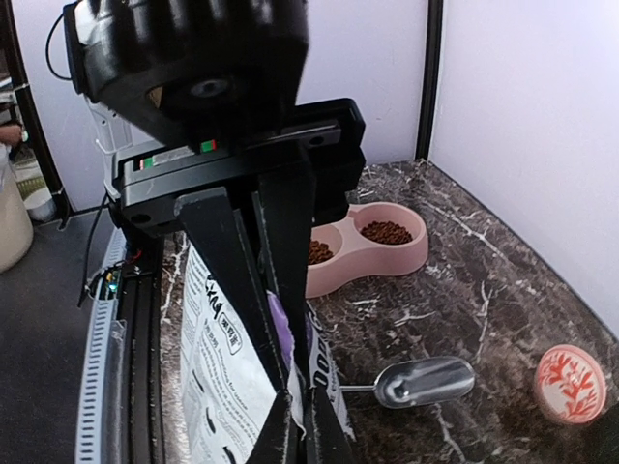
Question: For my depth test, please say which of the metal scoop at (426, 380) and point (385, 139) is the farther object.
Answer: Point (385, 139).

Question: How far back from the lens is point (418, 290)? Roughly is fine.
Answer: Approximately 0.51 metres.

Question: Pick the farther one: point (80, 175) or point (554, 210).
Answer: Point (80, 175).

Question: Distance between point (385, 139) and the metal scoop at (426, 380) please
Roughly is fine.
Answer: Approximately 0.70 metres.

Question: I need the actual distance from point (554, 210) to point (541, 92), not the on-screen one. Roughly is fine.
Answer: Approximately 0.23 metres.

